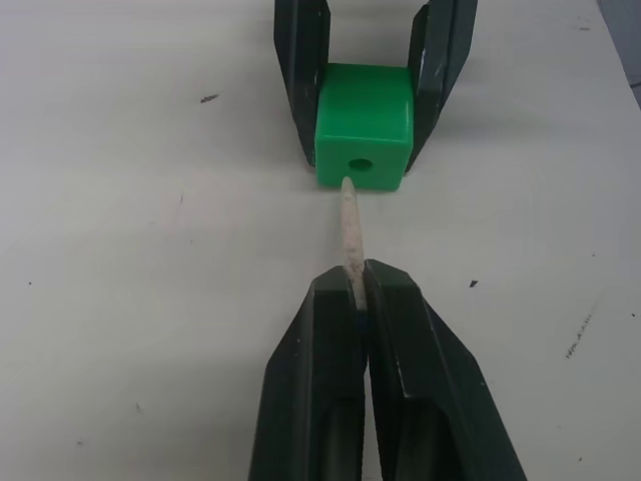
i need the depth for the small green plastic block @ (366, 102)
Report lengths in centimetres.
Maybe 11.2cm.

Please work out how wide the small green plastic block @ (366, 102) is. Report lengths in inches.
Close to 1.0in.

